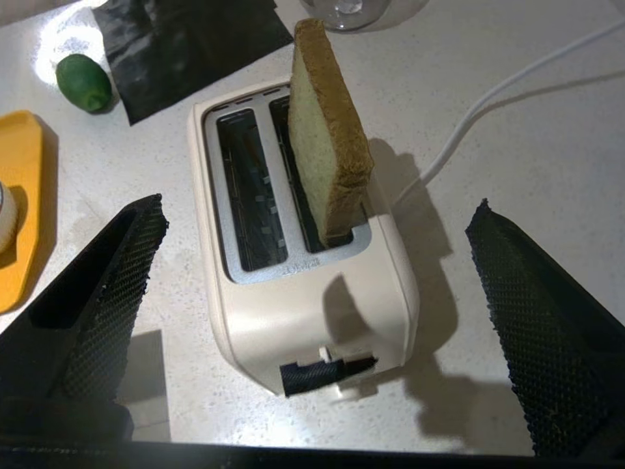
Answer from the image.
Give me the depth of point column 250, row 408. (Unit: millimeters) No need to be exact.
385 millimetres
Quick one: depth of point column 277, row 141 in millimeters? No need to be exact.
306 millimetres
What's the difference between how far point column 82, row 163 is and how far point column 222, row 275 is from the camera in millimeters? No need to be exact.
276 millimetres
